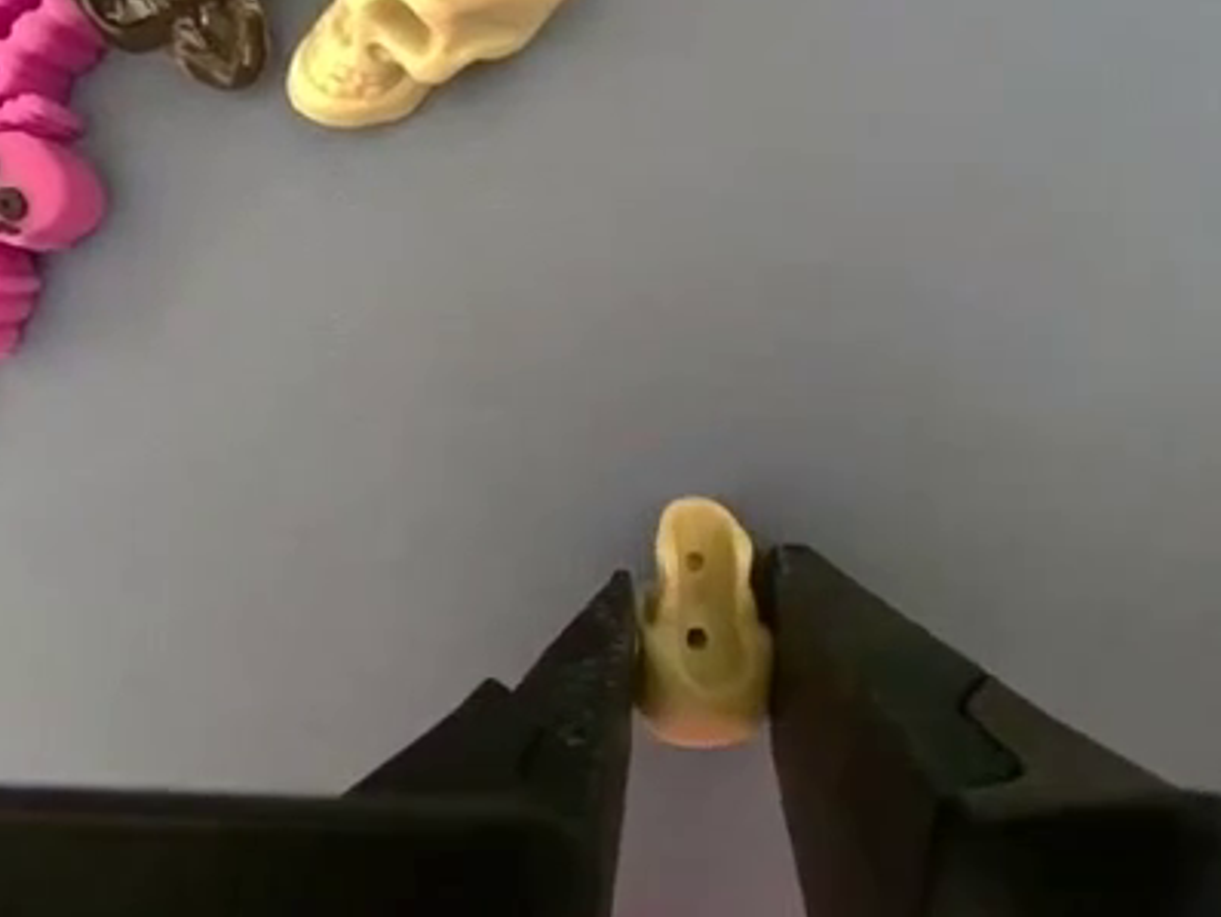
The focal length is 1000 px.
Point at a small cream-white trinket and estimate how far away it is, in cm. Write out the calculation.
Position in the image: (701, 621)
Edge pixels: (703, 747), (711, 502)
Apparent size = sqrt((711 - 703)**2 + (747 - 502)**2) = 245 px
Physical size ~ 2.4 cm
Depth = focal length * physical size / apparent size = 1000 * 2.4 / 245 = 9.8 cm
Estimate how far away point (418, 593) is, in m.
0.113
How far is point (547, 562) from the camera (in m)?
0.111
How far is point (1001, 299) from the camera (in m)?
0.103
